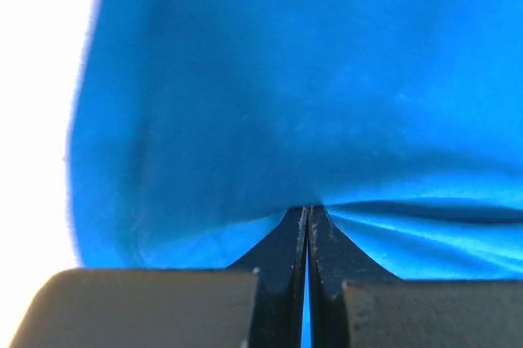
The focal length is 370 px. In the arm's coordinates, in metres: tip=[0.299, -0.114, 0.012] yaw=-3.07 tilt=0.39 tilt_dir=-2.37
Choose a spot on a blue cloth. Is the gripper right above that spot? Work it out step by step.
Blue cloth: at (402, 76)
Where the gripper would land: (306, 206)
Offset right in the picture ≈ 0.031 m
Offset up in the picture ≈ 0.053 m
Picture right, in the arm's axes = (cos(yaw), sin(yaw)) = (cos(-3.07), sin(-3.07)) = (-0.997, -0.072)
Picture up, in the arm's axes = (-sin(yaw), cos(yaw)) = (0.072, -0.997)
Move = offset right × picture right + offset up × picture up = 0.031 × (-0.997, -0.072) + 0.053 × (0.072, -0.997) = (-0.027, -0.055) m
Goal = tip + move = (0.299, -0.114) + (-0.027, -0.055) = (0.272, -0.169) m
Length of the move = √((-0.027)² + (-0.055)²) = 0.061 m
Lined up (within 0.02 m)? 0.061 ≥ 0.02, so no
